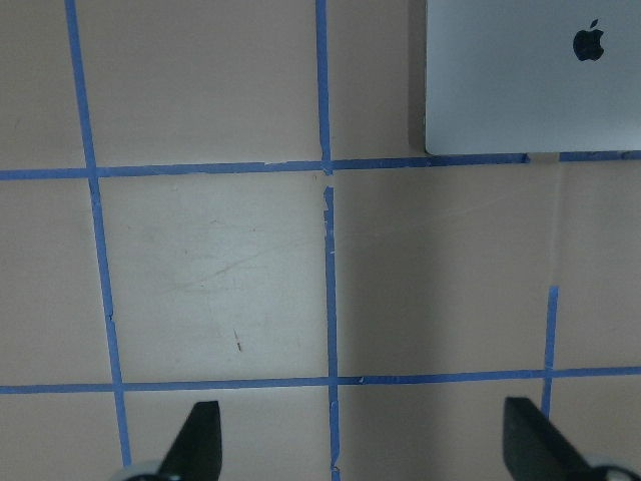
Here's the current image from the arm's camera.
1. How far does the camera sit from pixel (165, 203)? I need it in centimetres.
48.4
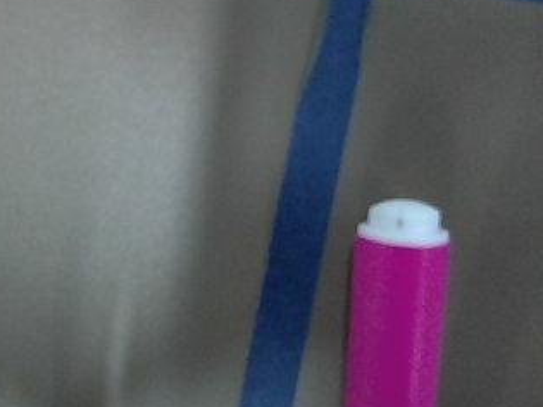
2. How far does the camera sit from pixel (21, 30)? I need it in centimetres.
14.3
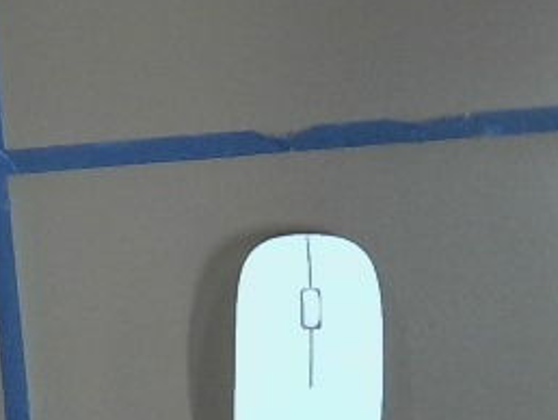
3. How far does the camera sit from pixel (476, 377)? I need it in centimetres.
42.5
